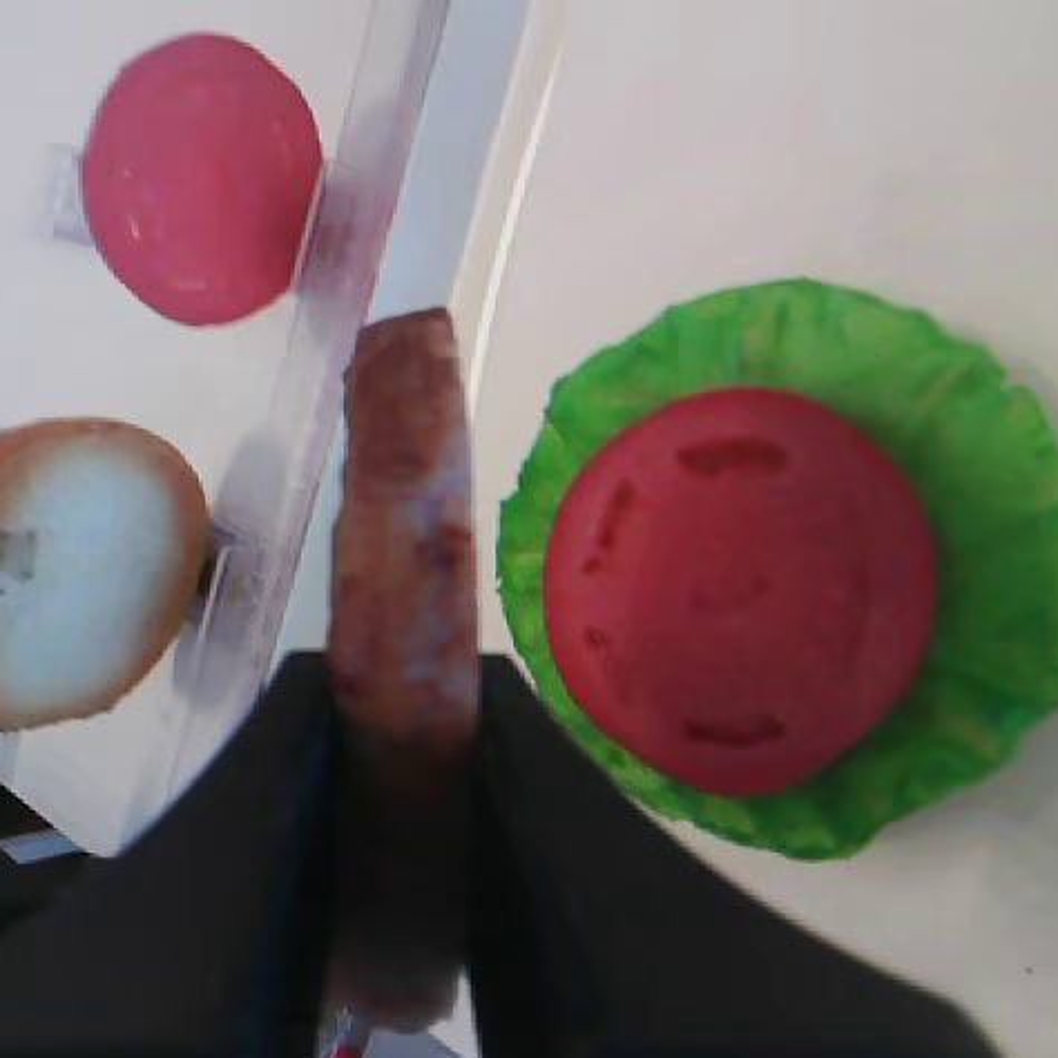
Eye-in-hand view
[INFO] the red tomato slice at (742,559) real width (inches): 3.2
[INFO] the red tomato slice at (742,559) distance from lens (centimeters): 22.2
